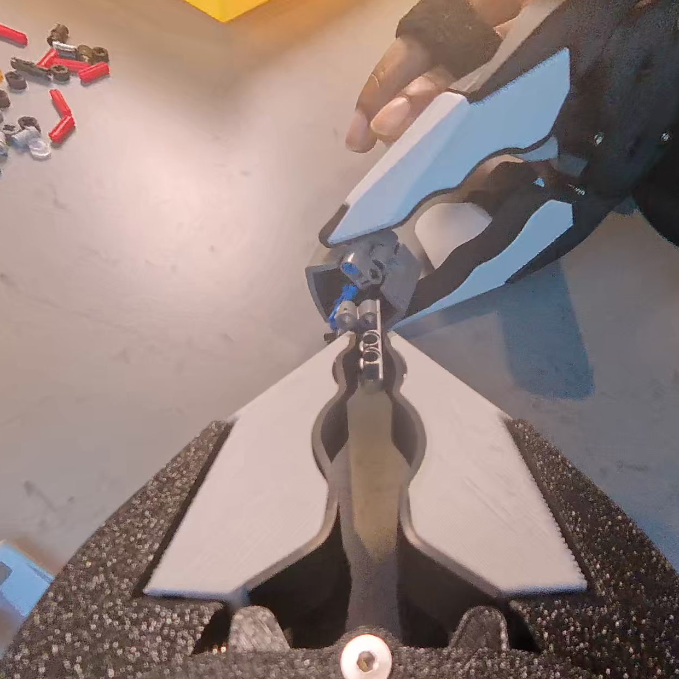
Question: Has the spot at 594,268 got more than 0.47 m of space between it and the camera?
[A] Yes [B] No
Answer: [B] No

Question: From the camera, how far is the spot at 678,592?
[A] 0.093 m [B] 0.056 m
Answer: [B] 0.056 m

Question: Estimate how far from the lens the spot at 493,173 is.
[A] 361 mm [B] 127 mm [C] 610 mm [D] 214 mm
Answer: [D] 214 mm

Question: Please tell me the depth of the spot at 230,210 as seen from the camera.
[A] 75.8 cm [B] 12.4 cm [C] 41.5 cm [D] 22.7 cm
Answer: [D] 22.7 cm

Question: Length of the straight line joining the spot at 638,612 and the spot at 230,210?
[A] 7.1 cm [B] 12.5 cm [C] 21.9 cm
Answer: [C] 21.9 cm

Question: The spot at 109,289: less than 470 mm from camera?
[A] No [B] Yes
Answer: [B] Yes

